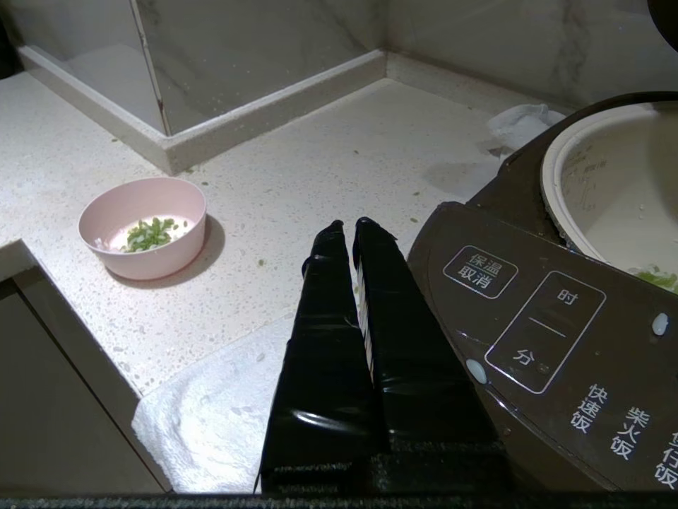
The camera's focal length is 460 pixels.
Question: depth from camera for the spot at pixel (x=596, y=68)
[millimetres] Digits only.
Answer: 561

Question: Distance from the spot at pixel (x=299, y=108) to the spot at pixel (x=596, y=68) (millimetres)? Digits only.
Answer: 384

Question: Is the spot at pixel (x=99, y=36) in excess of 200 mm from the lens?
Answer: Yes.

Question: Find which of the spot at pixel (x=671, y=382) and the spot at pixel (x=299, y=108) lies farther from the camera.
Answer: spot at pixel (x=299, y=108)

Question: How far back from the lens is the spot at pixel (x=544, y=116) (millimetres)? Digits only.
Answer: 565

